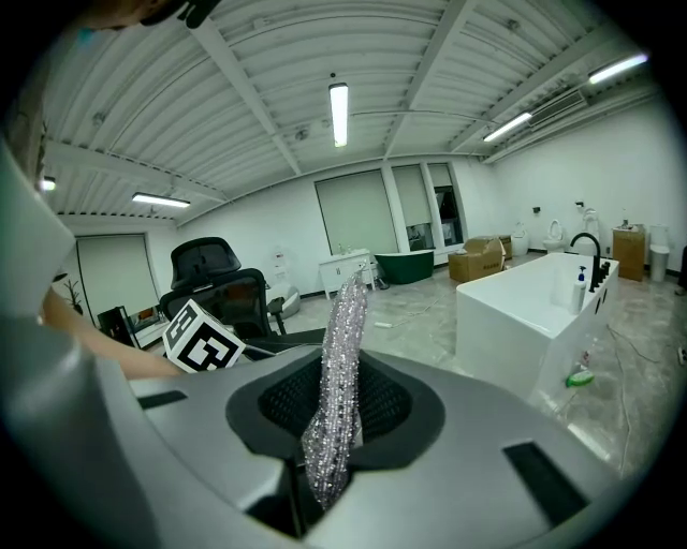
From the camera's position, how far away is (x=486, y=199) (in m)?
3.088

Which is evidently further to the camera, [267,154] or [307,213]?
[307,213]

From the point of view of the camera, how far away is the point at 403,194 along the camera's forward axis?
334.6 centimetres

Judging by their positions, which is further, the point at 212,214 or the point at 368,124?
the point at 212,214

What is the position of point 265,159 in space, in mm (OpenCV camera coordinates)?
(-1332, -1956, 2356)

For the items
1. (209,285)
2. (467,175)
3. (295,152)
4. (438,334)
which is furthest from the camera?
(467,175)

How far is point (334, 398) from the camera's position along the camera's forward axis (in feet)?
0.262

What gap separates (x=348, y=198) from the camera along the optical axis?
3.366 metres

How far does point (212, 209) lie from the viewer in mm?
3141

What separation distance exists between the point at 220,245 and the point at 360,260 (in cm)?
252.9

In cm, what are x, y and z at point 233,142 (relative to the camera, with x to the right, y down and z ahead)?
(-152.7, -181.8, 166.6)

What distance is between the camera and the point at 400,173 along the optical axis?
3260 millimetres

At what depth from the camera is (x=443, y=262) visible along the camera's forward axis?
336.9 cm

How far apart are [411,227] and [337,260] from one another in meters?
1.936

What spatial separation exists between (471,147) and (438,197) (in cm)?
155.9

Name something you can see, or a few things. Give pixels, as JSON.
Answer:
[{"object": "scrub cloth", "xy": [347, 321]}]

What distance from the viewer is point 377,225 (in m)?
3.470

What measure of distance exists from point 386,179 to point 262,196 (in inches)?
108.58
